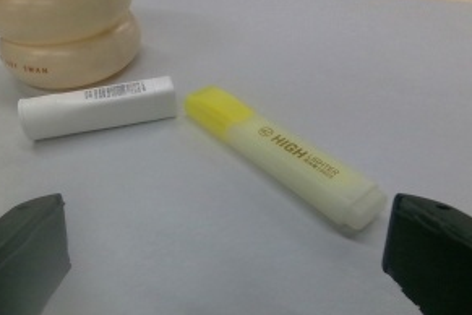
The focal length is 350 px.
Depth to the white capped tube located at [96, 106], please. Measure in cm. 20 cm
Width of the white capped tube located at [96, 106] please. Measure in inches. 1 in
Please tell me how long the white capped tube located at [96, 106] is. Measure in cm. 9 cm
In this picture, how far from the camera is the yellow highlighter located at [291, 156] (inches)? 6 in
